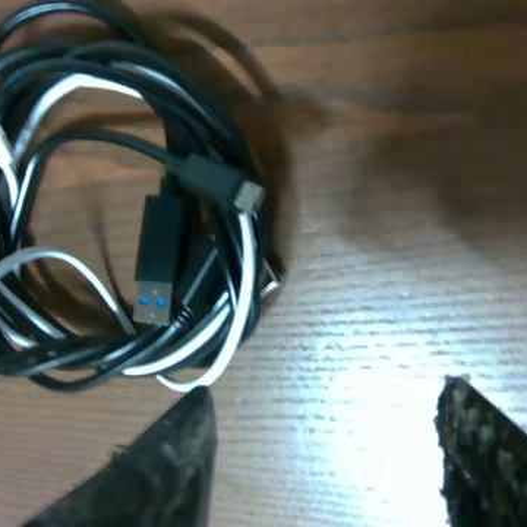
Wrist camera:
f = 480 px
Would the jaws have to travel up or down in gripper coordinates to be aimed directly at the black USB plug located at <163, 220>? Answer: up
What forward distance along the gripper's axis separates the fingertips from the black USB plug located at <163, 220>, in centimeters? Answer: 6.4
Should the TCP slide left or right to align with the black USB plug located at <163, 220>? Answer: left
